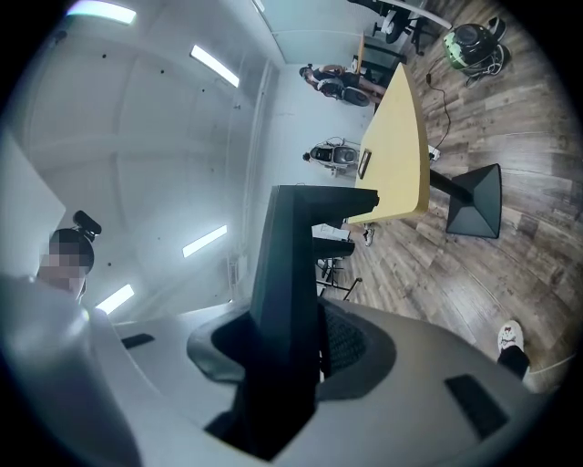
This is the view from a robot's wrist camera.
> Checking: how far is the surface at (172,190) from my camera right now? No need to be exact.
2.2 m.
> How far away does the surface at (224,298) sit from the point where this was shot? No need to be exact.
4.5 m.
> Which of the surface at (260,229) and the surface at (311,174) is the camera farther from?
The surface at (260,229).
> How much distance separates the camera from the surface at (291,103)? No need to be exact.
2.7 m.
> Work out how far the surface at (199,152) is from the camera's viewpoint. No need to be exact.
2.6 m.
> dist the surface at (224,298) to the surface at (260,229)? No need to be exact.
3.0 m.
